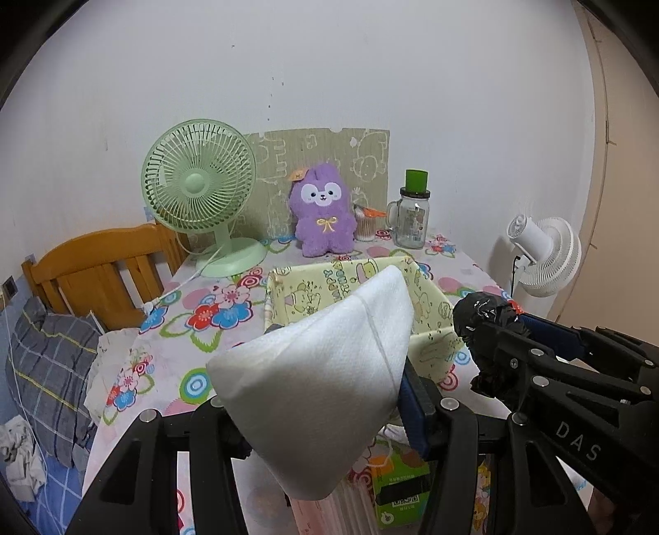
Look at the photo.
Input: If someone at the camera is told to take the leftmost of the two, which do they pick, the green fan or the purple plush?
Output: the green fan
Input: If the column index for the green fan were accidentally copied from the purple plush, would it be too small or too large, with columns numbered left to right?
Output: too large
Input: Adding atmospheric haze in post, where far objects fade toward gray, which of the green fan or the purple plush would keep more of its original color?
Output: the green fan
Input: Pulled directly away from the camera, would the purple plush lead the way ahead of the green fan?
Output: yes
